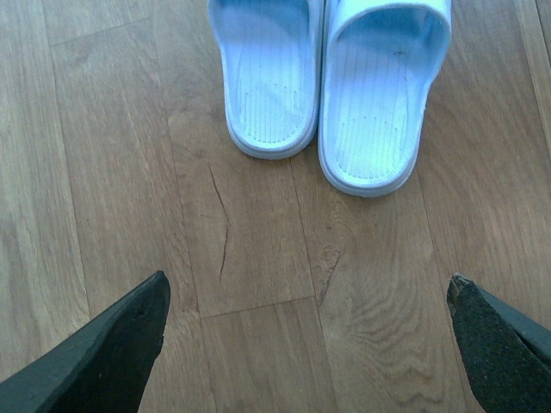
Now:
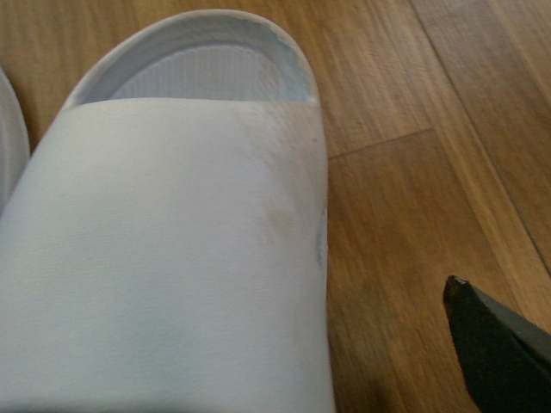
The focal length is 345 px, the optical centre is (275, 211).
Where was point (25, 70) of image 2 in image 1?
out of view
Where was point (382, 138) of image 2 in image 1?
out of view
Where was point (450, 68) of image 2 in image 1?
out of view
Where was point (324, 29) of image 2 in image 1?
out of view
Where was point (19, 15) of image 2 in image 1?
out of view
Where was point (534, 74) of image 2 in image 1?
out of view
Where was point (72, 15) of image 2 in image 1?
out of view
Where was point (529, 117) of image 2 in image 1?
out of view
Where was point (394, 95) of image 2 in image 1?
out of view
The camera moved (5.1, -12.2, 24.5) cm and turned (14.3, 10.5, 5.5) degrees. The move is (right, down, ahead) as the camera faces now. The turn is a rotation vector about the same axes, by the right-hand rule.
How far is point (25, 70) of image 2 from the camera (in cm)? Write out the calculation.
In image 1: out of view, so can't triangulate
Depth by eye ≈ 14.2 cm
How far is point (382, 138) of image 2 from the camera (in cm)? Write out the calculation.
In image 1: out of view, so can't triangulate
Depth by eye ≈ 13.7 cm
